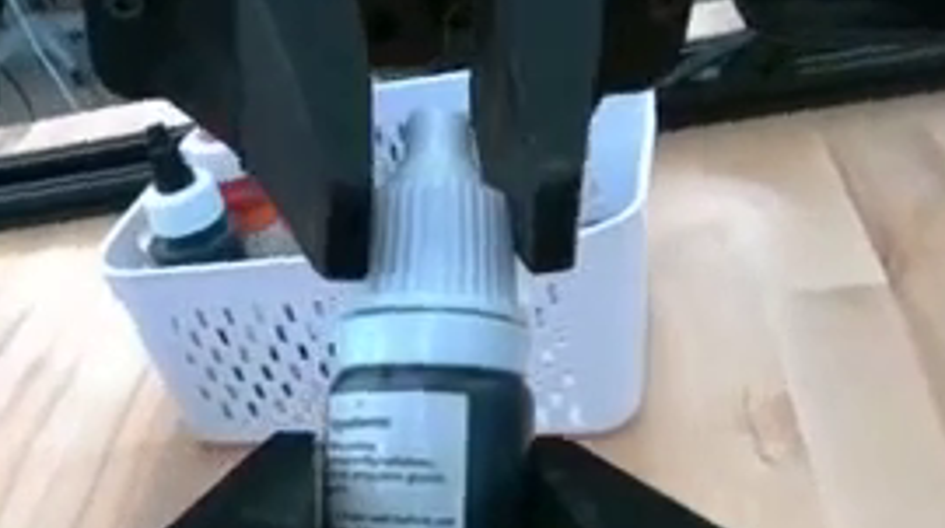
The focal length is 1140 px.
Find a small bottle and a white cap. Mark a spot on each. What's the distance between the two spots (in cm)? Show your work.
Small bottle: at (432, 414), depth ≈ 9.7 cm
White cap: at (439, 305), depth ≈ 10.0 cm
Gap in the image plane ≈ 0.9 cm
Depth gap = 10.0 - 9.7 = 0.3 cm
Straight-line distance = √(gap in the image plane² + depth gap²) = √(0.9² + 0.3²) = 0.9 cm
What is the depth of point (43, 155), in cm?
73.3
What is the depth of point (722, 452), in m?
0.375
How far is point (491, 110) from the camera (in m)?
0.107
